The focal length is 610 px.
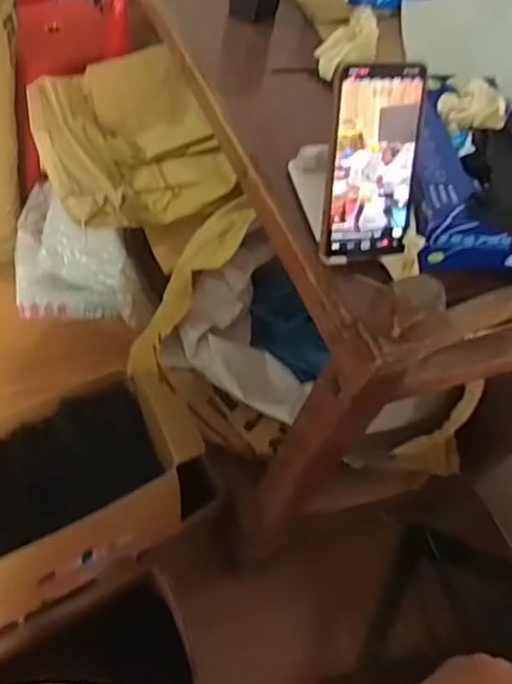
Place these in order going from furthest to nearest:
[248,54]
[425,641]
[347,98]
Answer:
[425,641] → [248,54] → [347,98]

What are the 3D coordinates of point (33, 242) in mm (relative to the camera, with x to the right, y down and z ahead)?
(-504, -226, 1297)

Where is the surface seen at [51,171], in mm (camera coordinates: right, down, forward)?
(-343, -285, 947)

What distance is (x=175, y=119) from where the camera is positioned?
98.7 cm

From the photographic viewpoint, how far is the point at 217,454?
1.013m

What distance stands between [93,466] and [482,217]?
479 millimetres

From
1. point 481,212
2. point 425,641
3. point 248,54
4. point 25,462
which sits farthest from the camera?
point 425,641

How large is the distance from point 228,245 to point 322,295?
0.311 m

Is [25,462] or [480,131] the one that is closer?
[480,131]

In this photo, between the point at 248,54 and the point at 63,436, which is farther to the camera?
the point at 248,54

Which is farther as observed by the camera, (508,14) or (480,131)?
(508,14)

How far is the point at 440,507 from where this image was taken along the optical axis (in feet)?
4.035

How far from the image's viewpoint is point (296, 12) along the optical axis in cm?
82.0

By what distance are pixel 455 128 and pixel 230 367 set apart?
0.407m

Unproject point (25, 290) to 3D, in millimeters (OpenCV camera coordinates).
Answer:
(-530, -119, 1332)

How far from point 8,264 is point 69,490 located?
812mm

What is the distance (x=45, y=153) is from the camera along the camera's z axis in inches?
37.19

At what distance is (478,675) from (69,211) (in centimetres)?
79.6

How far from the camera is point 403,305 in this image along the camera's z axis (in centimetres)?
46.8

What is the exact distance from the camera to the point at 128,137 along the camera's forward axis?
994 mm

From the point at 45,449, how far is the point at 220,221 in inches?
15.69

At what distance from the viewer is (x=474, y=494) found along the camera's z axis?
117.2 centimetres

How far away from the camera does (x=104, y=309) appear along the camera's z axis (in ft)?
4.421
